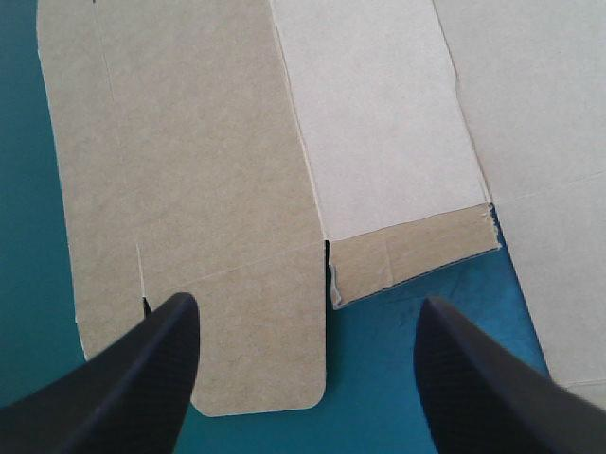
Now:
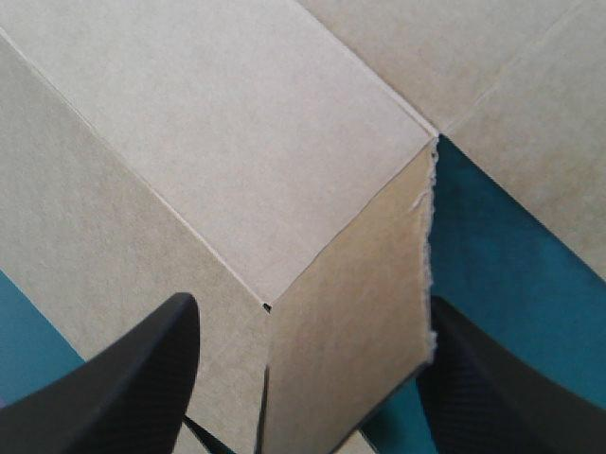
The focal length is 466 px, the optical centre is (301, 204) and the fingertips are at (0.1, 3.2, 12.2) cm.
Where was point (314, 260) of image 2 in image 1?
[377, 231]
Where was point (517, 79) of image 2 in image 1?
[545, 196]
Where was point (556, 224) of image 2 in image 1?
[522, 277]
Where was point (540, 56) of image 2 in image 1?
[561, 191]
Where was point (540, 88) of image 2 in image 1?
[553, 205]
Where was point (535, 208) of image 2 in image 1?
[517, 264]
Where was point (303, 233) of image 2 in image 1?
[381, 212]
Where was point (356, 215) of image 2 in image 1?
[419, 219]
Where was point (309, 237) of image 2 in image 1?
[383, 216]
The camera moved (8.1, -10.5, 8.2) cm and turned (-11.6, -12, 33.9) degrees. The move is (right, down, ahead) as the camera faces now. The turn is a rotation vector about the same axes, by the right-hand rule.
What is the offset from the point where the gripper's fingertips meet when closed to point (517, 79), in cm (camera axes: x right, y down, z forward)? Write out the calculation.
Same point in image 1: (545, 196)
Lens distortion: small
Without the rotation = (545, 196) rotated by (11.6, 12, -33.9) degrees = (612, -100)
Shift in y = -100 - 79 = -179 px
Pixels from centre = -100 - 204 = -304 px
Depth = (focal length × move down - pixels from centre × move ahead) / shift = (466 × (-10.5) - (-304) × 8.2) / (-179) = (-4893 - (-2492.8)) / (-179) = -2400.2 / (-179) = 13.4 cm
Right of the camera = (x - centre x) × depth / focal length = (517 - 301) × 13.4 / 466 = 6.2 cm
Down from the camera = (y - centre y) × depth / focal length = (79 - 204) × 13.4 / 466 = -3.6 cm
Offset = (right, down, depth) - fingertips = (6.2, -3.6, 13.4) - (0.1, 3.2, 12.2) = (6.1, -6.8, 1.2) cm
Between the fingers? no
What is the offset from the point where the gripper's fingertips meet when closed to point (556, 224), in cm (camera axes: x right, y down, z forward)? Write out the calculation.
Same point in image 1: (522, 277)
Lens distortion: small
Without the rotation = (522, 277) rotated by (11.6, 12, -33.9) degrees = (632, 2)
Shift in y = 2 - 224 = -222 px
Pixels from centre = 2 - 204 = -202 px
Depth = (focal length × move down - pixels from centre × move ahead) / shift = (466 × (-10.5) - (-202) × 8.2) / (-222) = (-4893 - (-1656.4)) / (-222) = -3236.6 / (-222) = 14.6 cm
Right of the camera = (x - centre x) × depth / focal length = (556 - 301) × 14.6 / 466 = 8.0 cm
Down from the camera = (y - centre y) × depth / focal length = (224 - 204) × 14.6 / 466 = 0.6 cm
Offset = (right, down, depth) - fingertips = (8.0, 0.6, 14.6) - (0.1, 3.2, 12.2) = (7.9, -2.6, 2.4) cm
Between the fingers? no
